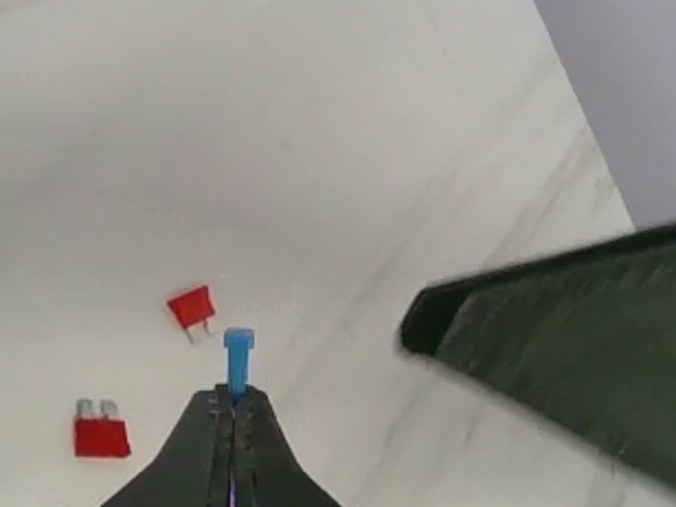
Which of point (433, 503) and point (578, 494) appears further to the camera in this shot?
point (578, 494)

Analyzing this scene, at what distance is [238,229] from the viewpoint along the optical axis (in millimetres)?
356

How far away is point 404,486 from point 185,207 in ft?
0.490

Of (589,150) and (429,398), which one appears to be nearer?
(429,398)

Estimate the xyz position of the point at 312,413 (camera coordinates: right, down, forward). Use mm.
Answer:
(-11, 64, 344)

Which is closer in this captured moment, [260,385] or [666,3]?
[260,385]

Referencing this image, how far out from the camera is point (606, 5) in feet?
2.313

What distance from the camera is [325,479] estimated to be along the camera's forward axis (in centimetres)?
33.4

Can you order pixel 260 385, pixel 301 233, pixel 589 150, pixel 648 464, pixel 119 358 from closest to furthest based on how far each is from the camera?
1. pixel 648 464
2. pixel 119 358
3. pixel 260 385
4. pixel 301 233
5. pixel 589 150

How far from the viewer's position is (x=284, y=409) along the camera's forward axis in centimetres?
33.2

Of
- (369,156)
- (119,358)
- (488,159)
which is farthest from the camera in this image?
(488,159)

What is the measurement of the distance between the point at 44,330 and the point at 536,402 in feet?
0.619

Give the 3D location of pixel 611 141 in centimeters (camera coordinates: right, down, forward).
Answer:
(21.1, -8.6, 70.6)

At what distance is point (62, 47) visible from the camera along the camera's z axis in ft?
1.069

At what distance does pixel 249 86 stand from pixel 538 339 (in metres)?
0.295

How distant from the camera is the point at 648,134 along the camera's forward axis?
2.262 ft

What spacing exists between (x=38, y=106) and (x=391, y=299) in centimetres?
18.7

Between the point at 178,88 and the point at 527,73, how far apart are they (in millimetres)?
340

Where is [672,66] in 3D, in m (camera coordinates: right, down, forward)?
(0.246, -0.137, 0.678)

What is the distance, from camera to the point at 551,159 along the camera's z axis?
0.606 m

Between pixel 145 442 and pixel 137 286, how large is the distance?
5.8 centimetres

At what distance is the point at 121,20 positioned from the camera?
35.6cm

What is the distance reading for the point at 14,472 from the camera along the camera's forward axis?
243mm
